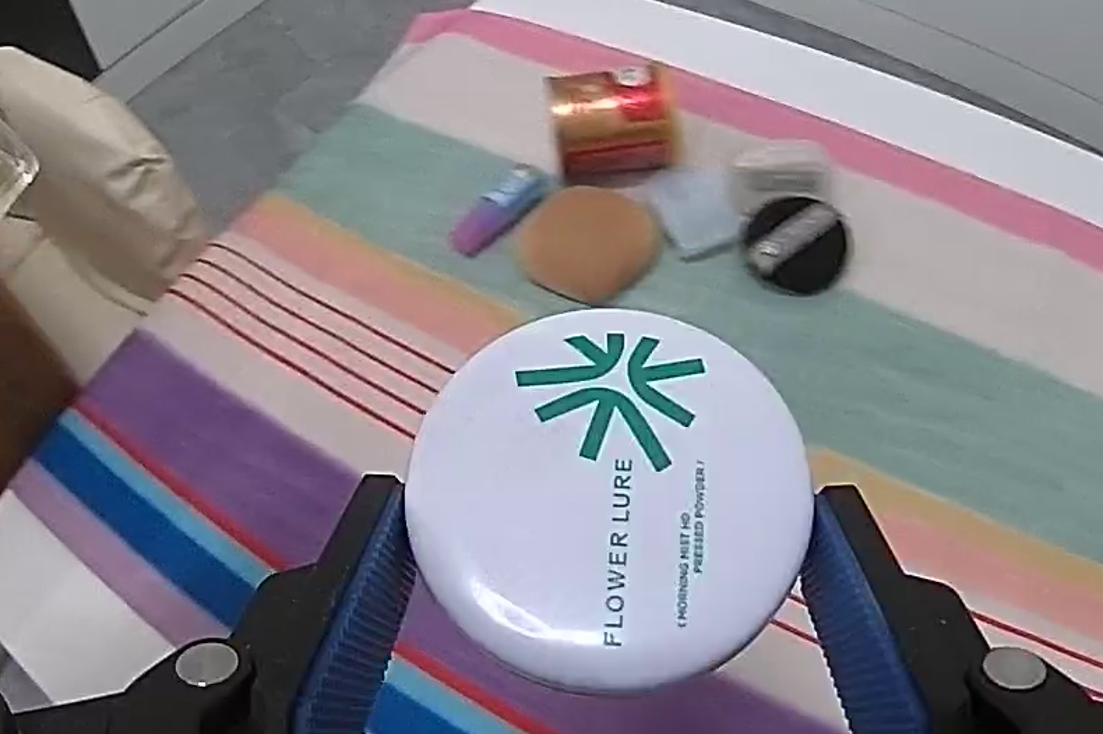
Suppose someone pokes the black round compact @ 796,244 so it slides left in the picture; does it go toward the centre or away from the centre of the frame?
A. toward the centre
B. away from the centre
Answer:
A
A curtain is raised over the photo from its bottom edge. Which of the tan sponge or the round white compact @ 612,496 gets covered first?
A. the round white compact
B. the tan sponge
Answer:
A
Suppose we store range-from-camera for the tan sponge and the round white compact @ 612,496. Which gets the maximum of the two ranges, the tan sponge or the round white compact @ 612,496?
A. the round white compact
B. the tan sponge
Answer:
B
